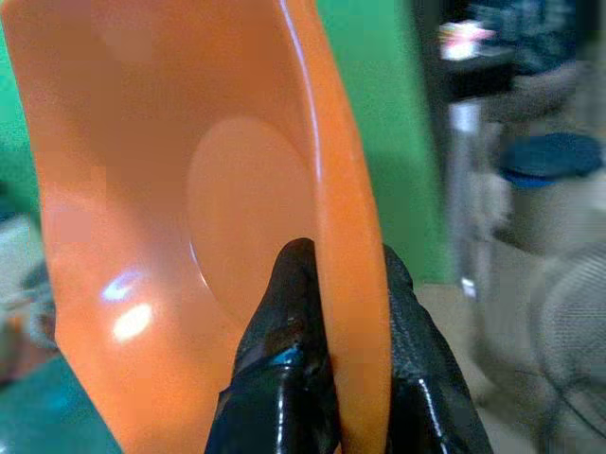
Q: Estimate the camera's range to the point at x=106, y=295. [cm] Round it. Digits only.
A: 19
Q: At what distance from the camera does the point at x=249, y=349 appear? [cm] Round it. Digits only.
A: 6
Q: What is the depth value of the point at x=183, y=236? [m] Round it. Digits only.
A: 0.18
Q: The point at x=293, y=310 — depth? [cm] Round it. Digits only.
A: 7
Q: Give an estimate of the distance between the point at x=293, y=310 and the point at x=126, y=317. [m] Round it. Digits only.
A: 0.16
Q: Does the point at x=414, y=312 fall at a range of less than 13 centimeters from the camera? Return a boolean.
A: True
